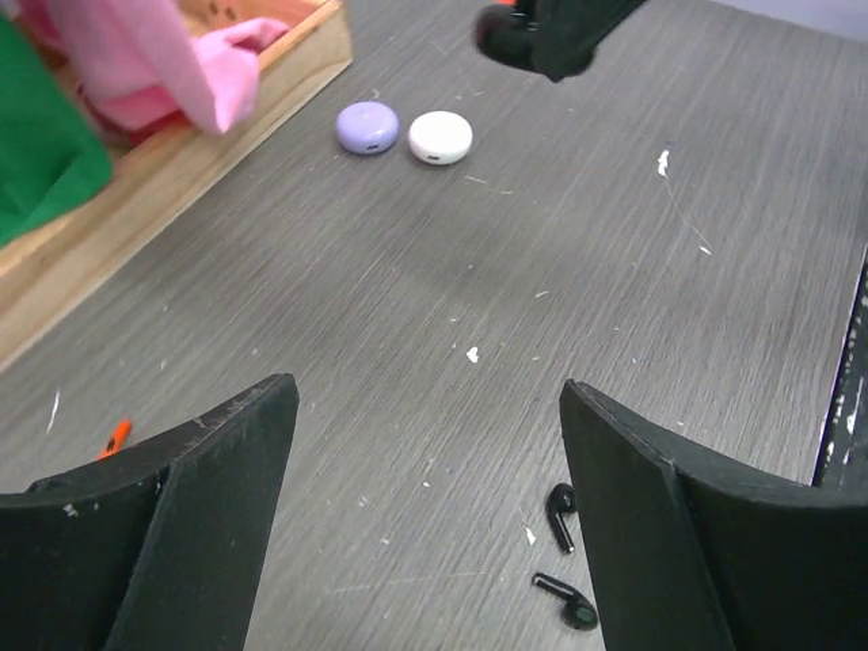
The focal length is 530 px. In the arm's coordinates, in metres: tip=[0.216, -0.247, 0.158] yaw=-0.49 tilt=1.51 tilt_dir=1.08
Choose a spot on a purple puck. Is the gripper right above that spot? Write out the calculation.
Purple puck: at (366, 125)
Where the gripper would land: (431, 528)
Error right in the picture: about -0.050 m
Error up in the picture: about 0.289 m
Picture right, in the arm's axes = (cos(yaw), sin(yaw)) = (cos(-0.49), sin(-0.49)) = (0.882, -0.471)
Picture up, in the arm's axes = (-sin(yaw), cos(yaw)) = (0.471, 0.882)
Move = error right * picture right + error up * picture up = -0.050 * (0.882, -0.471) + 0.289 * (0.471, 0.882) = (0.092, 0.278) m
New position = tip + move = (0.216, -0.247) + (0.092, 0.278) = (0.308, 0.031) m
Length of the move = sqrt(0.092^2 + 0.278^2) = 0.293 m
Lined up (within 0.02 m)? 0.293 >= 0.02, so no
